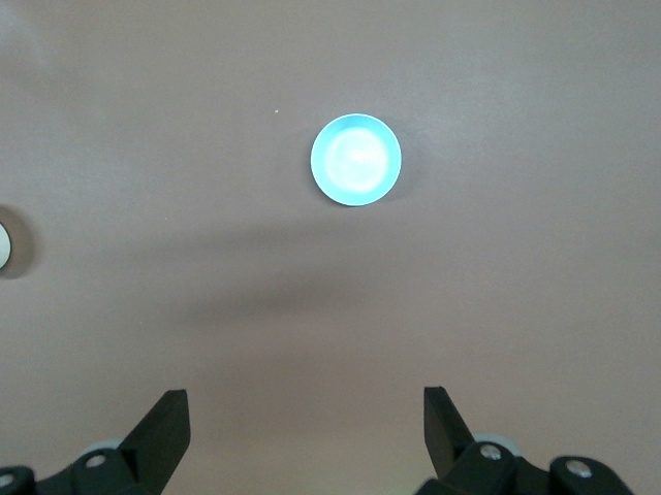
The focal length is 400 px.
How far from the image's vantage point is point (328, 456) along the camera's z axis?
0.674 metres

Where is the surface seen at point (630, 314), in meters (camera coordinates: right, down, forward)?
(0.443, 0.097, 0.590)

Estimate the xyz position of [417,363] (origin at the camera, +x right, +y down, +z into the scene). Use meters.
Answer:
(0.133, 0.181, 0.629)

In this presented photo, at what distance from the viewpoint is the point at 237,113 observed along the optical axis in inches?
22.62

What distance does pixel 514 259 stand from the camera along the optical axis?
58.6cm

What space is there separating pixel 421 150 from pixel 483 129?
0.292 ft

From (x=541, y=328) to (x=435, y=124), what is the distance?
1.136 feet

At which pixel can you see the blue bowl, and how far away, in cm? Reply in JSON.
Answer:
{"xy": [355, 161], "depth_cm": 57.0}

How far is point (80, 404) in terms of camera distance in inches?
26.96

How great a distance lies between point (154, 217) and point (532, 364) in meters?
0.628

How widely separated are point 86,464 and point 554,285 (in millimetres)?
626

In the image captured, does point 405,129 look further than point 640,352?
No

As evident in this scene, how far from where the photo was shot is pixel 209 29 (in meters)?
0.555

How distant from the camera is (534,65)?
0.534 m

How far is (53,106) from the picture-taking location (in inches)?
23.28

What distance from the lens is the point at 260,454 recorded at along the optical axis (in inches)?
26.84

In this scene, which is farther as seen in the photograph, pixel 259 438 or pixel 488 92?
pixel 259 438

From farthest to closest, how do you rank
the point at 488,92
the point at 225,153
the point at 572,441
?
the point at 572,441
the point at 225,153
the point at 488,92
